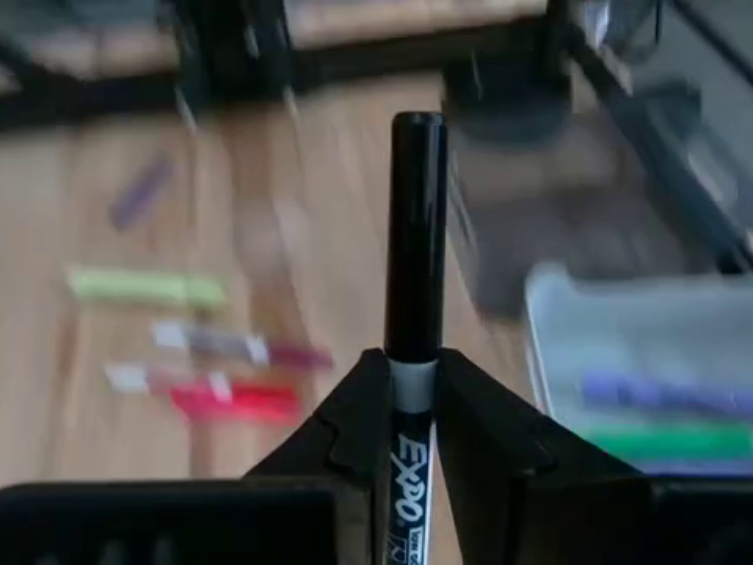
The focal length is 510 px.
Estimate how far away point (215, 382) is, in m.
0.36
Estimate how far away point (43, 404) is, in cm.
35.6
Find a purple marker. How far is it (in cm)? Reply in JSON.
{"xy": [745, 402], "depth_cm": 31.4}
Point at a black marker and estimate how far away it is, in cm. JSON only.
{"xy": [414, 287], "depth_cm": 9.6}
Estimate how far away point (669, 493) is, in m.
0.04
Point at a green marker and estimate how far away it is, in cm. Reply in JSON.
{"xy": [171, 289], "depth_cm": 39.3}
